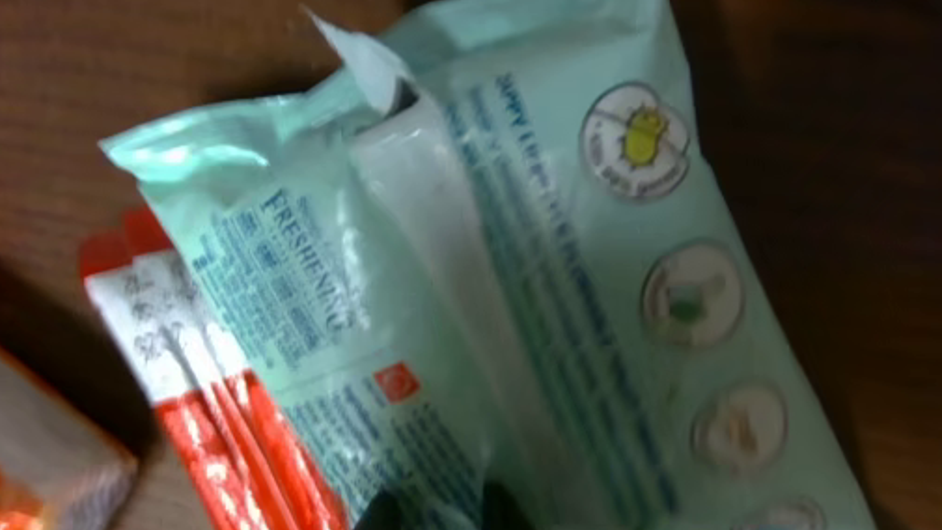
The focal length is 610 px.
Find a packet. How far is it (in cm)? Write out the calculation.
Location: (450, 223)
Opposite edges: (330, 480), (759, 287)
Size in pixels = √((759 - 330)² + (480 - 287)²) = 470 px
Physical size ≈ 6.2 cm
Distance = focal length × physical size / size in pixels = 610 × 6.2 / 470 = 8.0 cm
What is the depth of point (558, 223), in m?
0.074
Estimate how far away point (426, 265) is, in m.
0.075
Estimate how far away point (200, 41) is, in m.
0.104
